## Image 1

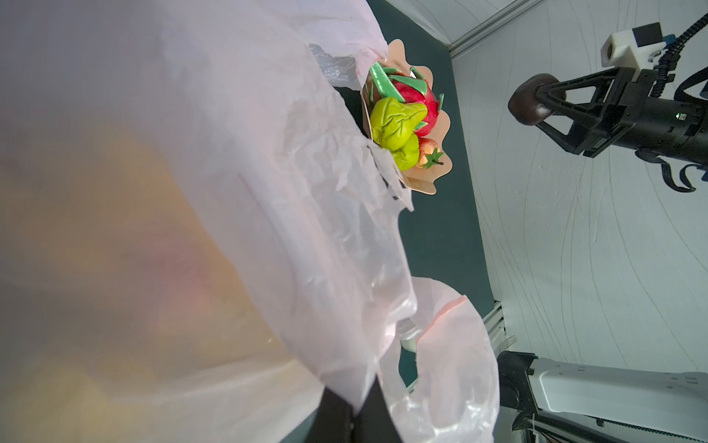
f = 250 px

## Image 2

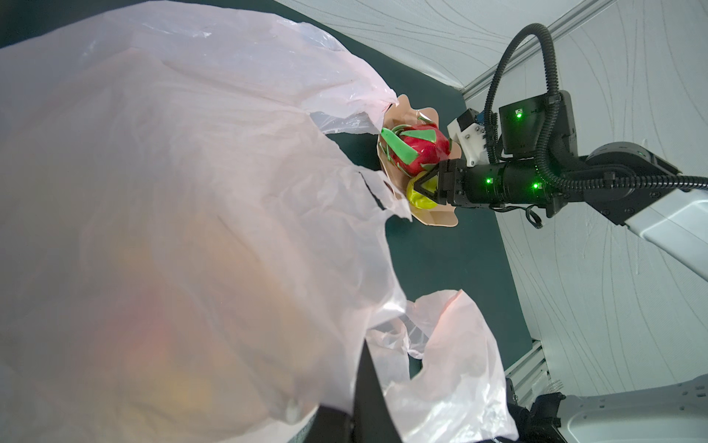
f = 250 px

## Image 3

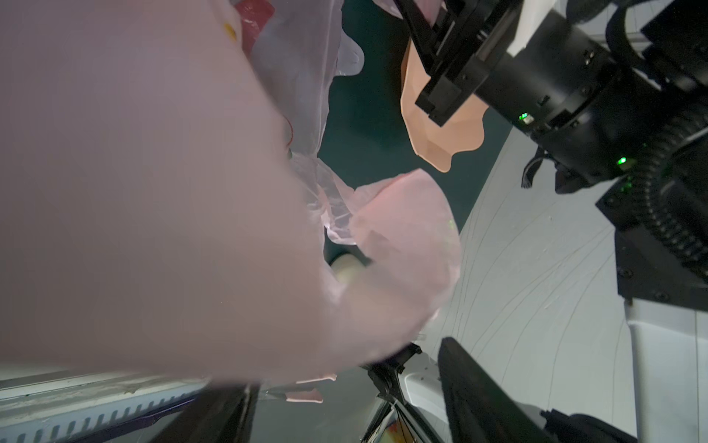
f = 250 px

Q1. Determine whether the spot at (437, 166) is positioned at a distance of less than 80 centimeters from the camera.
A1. yes

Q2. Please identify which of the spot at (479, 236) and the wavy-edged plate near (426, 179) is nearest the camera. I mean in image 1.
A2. the wavy-edged plate near (426, 179)

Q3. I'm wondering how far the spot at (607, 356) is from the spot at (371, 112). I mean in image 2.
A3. ~73.9 centimeters

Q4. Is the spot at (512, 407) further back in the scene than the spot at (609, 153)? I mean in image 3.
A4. no

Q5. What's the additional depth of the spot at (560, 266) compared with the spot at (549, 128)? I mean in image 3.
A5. ~39.7 centimeters

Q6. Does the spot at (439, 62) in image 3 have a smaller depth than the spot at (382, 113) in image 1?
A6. yes

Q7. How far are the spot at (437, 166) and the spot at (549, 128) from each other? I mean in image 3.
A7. ~25.2 centimeters

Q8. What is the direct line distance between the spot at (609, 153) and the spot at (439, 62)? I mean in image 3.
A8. ~11.4 centimeters

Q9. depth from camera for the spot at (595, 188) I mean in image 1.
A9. ~55.9 centimeters

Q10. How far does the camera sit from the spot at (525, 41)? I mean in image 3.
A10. ~13.6 centimeters

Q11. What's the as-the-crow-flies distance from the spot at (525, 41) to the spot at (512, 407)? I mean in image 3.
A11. ~16.4 centimeters

